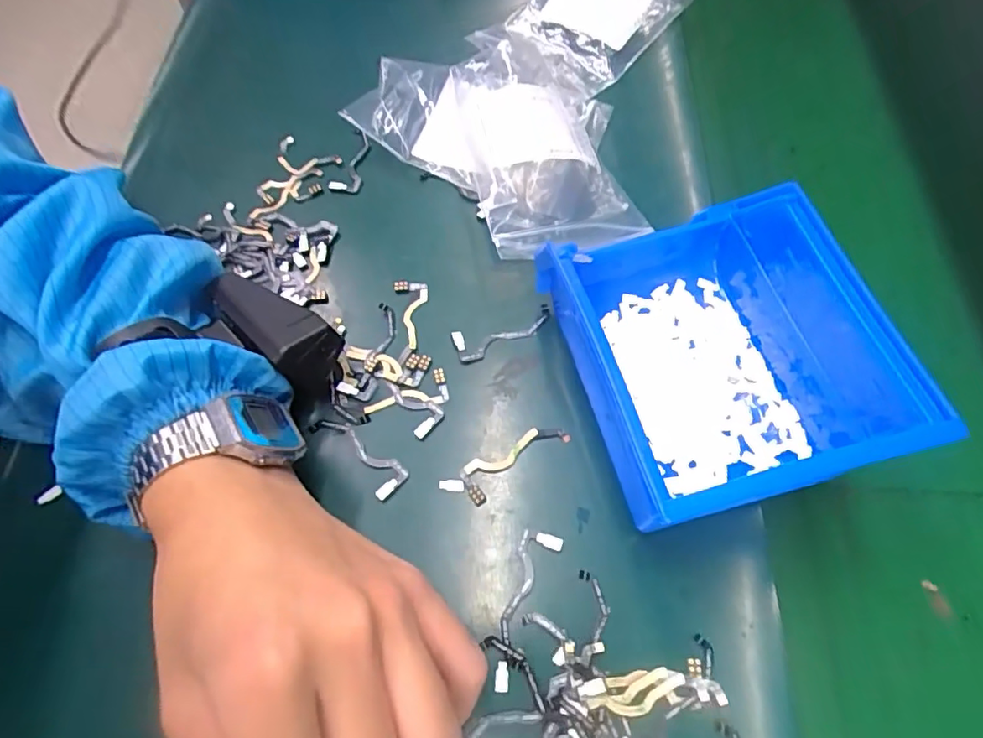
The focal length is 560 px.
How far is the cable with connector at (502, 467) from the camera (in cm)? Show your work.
Endpoints: (439, 488), (569, 436)
Real span ≈ 6.5 cm
Span in pixels = √((569 - 439)² + (488 - 436)²) = 140 px
Depth = focal length × real span / span in pixels = 560 × 6.5 / 140 = 26.0 cm
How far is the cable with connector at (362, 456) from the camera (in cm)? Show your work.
Endpoints: (318, 421), (391, 496)
Real span ≈ 4.9 cm
Span in pixels = √((391 - 318)² + (496 - 421)²) = 105 px
Depth = focal length × real span / span in pixels = 560 × 4.9 / 105 = 26.1 cm
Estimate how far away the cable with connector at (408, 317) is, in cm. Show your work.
Endpoints: (399, 280), (404, 364)
Real span ≈ 4.4 cm
Span in pixels = √((404 - 399)² + (364 - 280)²) = 84 px
Depth = focal length × real span / span in pixels = 560 × 4.4 / 84 = 29.3 cm
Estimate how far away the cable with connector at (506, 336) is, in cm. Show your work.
Endpoints: (454, 346), (551, 316)
Real span ≈ 5.3 cm
Span in pixels = √((551 - 454)² + (346 - 316)²) = 102 px
Depth = focal length × real span / span in pixels = 560 × 5.3 / 102 = 29.1 cm
